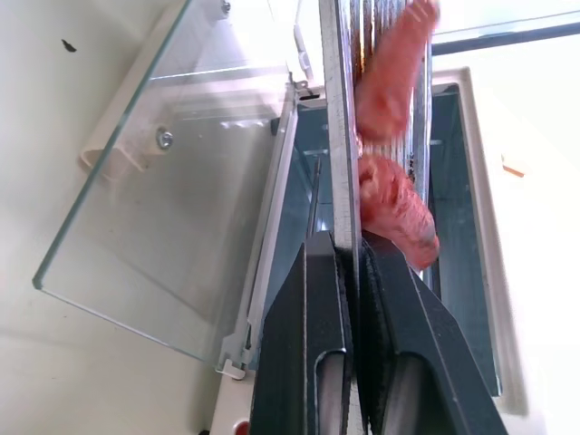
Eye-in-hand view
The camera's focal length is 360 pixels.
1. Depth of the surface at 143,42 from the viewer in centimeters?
21.2cm
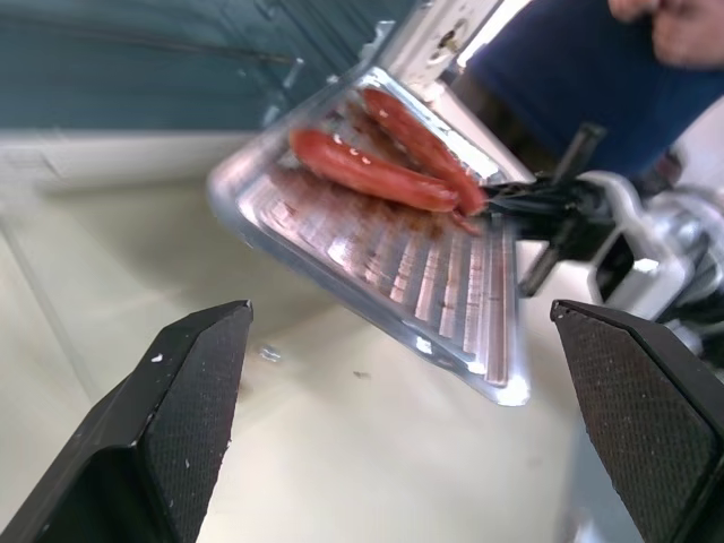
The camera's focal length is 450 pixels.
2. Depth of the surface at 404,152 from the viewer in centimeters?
26.7cm
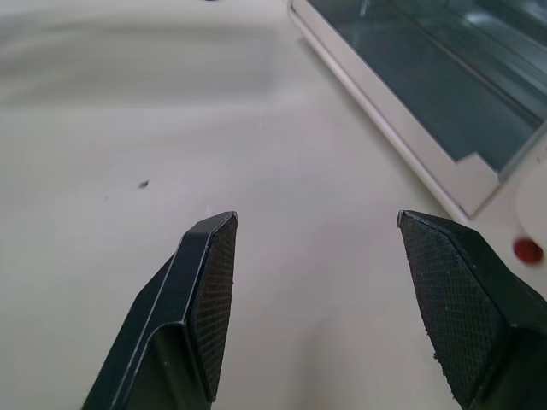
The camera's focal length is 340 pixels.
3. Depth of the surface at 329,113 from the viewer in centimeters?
27.0cm
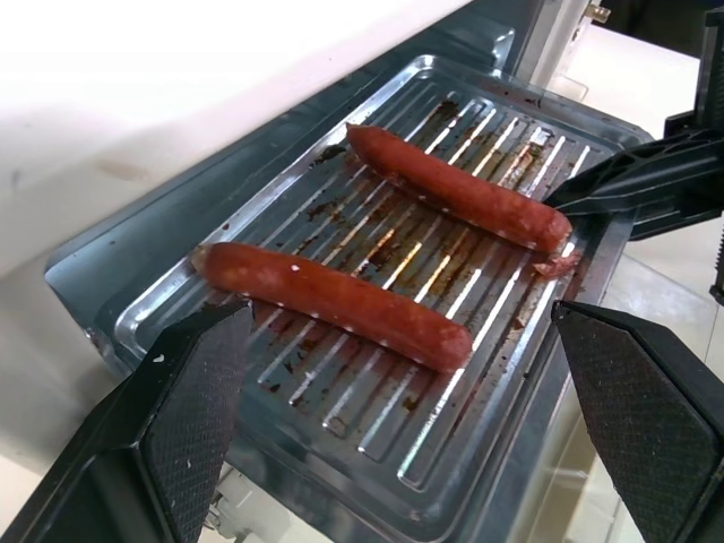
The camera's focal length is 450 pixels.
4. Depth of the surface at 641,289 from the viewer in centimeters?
29.7cm
